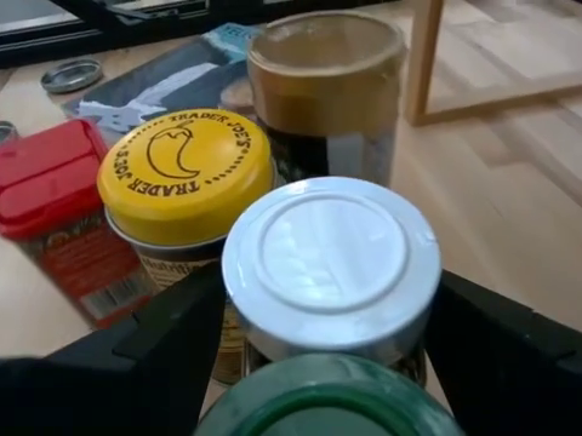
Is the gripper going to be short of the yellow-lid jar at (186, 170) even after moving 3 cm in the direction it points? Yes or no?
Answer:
No
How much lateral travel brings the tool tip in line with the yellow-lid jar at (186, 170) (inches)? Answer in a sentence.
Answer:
The lateral move that lines the hand up with the yellow-lid jar at (186, 170) is 1.5 in left.
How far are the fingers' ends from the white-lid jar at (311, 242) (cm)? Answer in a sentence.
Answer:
Right now, the white-lid jar at (311, 242) is 3.1 cm from the gripper tips.
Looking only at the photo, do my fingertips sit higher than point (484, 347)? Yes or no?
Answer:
Yes.
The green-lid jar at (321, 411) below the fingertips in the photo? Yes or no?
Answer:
Yes.
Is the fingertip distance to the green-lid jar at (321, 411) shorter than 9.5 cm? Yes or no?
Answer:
Yes
